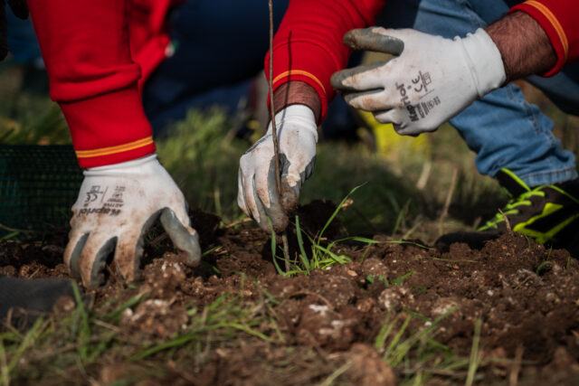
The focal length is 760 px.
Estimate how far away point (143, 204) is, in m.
0.854
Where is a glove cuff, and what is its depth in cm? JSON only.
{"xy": [123, 164], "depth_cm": 86.2}
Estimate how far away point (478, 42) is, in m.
0.930
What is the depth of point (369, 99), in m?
0.933
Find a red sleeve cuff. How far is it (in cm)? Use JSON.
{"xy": [109, 128], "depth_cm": 84.5}
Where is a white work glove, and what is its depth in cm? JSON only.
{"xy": [420, 76], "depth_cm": 92.3}
